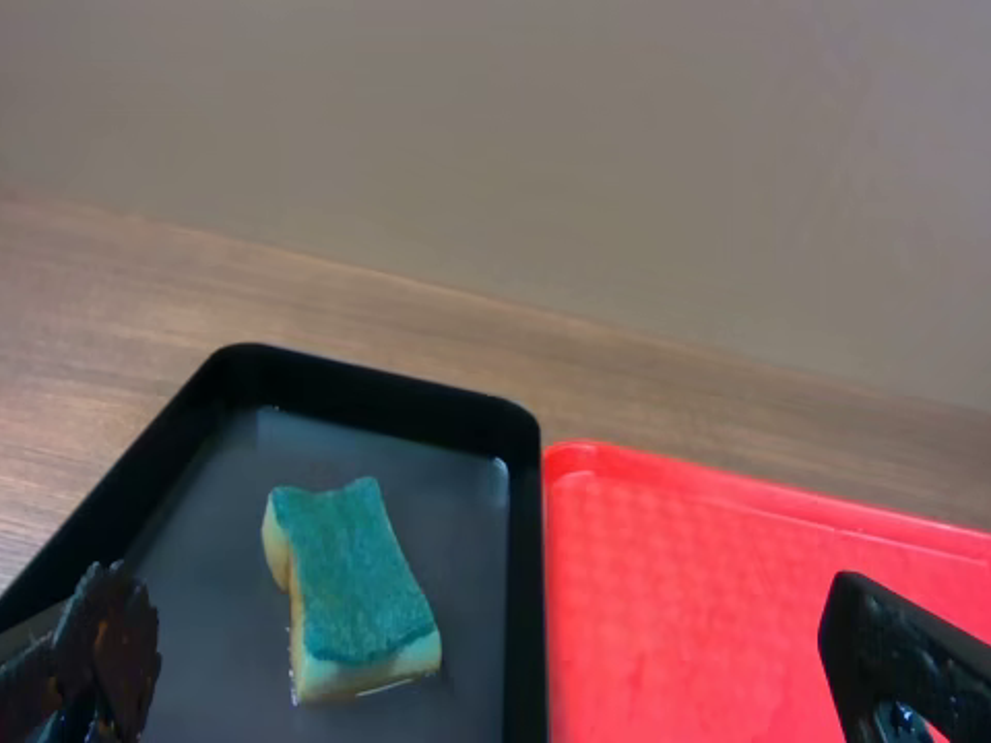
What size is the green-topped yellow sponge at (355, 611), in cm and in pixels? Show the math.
Real size ≈ 9.2 cm
Edges: (332, 489), (371, 694)
Size in the image = √((371 − 332)² + (694 − 489)²) = 209 px
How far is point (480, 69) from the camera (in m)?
0.525
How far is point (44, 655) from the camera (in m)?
0.074
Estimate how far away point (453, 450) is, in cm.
40.1
